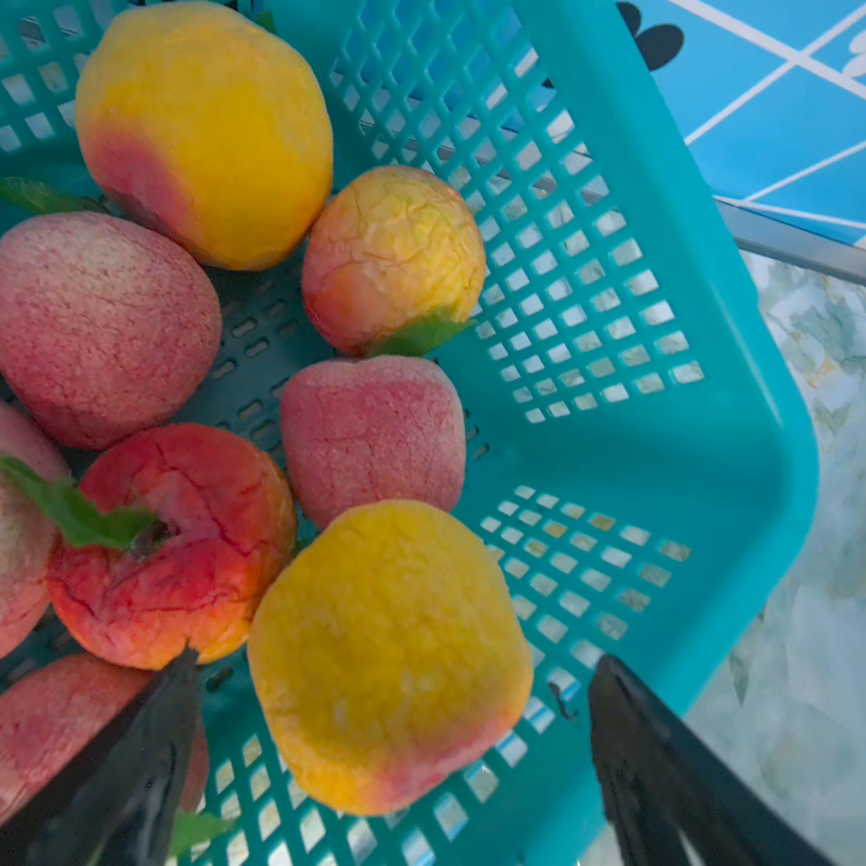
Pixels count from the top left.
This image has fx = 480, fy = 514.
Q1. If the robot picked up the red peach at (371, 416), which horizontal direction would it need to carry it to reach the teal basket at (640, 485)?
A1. Right.

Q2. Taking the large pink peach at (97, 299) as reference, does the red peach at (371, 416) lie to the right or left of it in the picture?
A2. Right.

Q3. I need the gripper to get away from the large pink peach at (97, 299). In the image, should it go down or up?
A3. Down.

